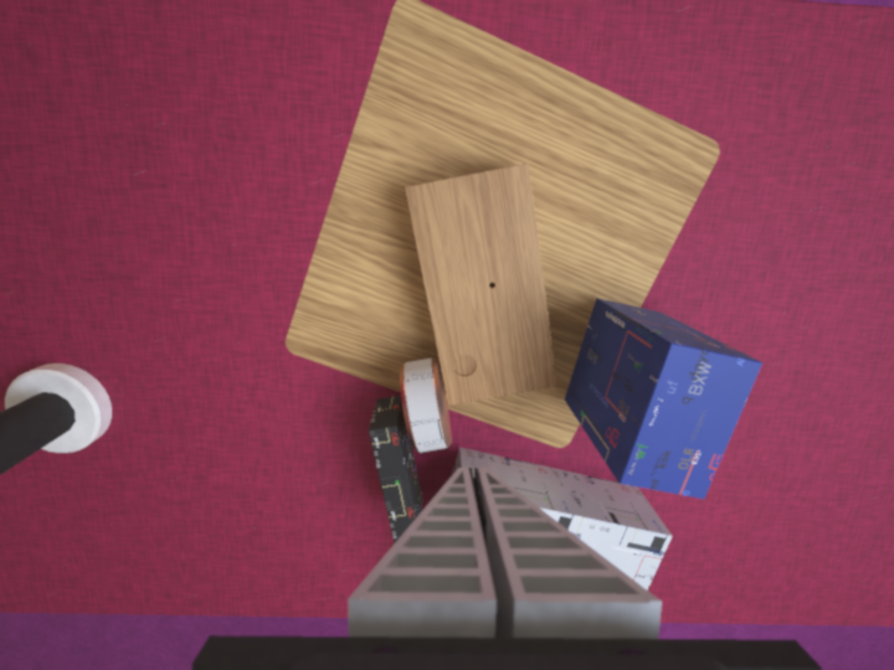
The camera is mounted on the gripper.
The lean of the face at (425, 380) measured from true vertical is 36°.
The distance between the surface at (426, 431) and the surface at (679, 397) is 201 mm.
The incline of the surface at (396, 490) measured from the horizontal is 0°.
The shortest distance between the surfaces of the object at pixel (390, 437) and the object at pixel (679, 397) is 167 mm.
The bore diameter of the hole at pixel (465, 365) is 22 mm.
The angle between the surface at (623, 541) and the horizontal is 0°.
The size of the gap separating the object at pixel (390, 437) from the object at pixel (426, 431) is 10 mm.
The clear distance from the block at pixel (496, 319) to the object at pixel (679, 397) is 26 mm.
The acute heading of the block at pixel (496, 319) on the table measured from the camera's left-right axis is 80°.
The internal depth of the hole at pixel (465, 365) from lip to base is 4 mm.
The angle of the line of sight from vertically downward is 16°.
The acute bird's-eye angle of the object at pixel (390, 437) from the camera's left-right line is 81°.
